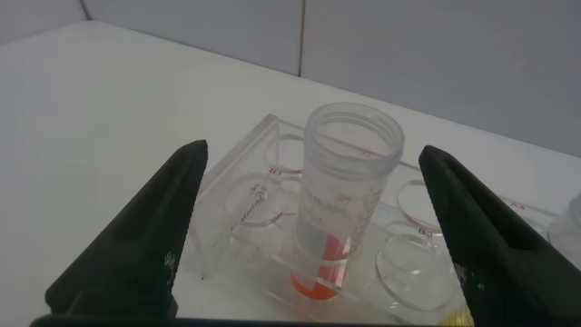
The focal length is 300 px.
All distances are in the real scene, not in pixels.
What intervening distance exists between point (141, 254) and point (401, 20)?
0.904 feet

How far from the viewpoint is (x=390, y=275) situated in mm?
176

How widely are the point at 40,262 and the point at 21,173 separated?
0.095 metres

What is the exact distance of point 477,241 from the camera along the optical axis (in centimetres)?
8.3

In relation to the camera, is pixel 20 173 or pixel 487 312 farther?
pixel 20 173

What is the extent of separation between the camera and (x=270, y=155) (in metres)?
0.259

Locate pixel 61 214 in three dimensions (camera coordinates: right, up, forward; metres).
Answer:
(-0.162, -0.034, 0.207)

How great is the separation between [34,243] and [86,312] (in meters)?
0.177

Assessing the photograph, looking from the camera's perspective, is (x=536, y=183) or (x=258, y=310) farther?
(x=536, y=183)

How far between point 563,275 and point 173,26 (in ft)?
1.444

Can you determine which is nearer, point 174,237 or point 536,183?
point 174,237

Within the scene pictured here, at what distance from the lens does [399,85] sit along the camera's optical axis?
0.299 meters

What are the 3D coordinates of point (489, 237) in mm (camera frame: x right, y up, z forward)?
(55, -19, 79)

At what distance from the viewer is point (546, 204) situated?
0.232m

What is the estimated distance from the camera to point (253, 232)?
0.196 meters

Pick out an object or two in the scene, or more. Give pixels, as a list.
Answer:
- red tube (343, 196)

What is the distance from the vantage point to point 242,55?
0.368m

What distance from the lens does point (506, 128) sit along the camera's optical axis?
0.927ft
